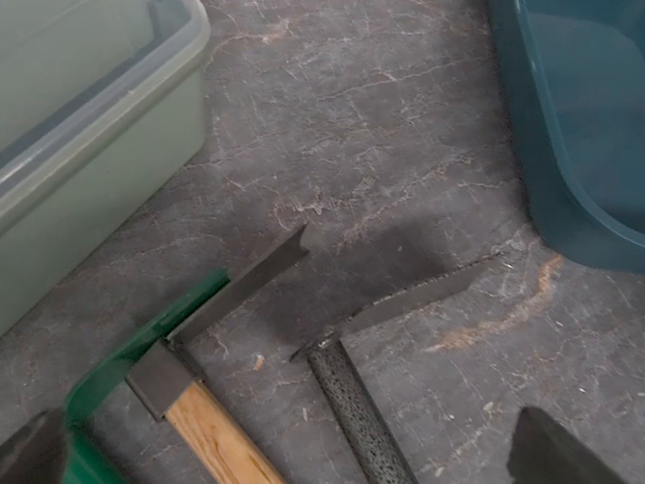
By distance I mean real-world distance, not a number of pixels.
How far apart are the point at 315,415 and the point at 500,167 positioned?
0.737 ft

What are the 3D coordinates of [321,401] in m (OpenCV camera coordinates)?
(-0.002, 0.089, 0.283)

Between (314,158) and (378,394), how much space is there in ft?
0.537

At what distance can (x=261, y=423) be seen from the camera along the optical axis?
0.274m

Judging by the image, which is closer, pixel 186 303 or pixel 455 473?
pixel 186 303

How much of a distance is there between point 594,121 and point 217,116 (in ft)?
1.026

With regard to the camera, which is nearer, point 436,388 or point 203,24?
point 203,24

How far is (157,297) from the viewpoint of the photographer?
0.294m

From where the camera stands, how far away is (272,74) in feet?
1.223

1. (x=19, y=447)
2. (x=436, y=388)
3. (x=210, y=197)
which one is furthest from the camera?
(x=210, y=197)

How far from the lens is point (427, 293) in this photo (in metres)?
0.284

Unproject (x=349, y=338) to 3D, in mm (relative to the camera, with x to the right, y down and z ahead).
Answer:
(16, 57, 299)

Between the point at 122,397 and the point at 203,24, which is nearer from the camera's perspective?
the point at 203,24

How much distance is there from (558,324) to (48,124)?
32.9cm

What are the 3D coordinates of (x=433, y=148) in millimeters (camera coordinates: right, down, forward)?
(88, -72, 361)

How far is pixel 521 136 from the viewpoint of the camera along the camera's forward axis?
0.340 meters

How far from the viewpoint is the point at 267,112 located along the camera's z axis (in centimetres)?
35.8

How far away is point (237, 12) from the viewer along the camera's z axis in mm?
396

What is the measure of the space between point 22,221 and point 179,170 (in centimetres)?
13.4

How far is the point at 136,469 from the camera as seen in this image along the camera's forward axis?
0.258m

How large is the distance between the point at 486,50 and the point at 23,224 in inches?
15.39

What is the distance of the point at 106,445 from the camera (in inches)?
10.24

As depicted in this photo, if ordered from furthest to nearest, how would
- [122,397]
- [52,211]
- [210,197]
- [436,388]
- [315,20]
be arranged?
[315,20]
[210,197]
[436,388]
[122,397]
[52,211]
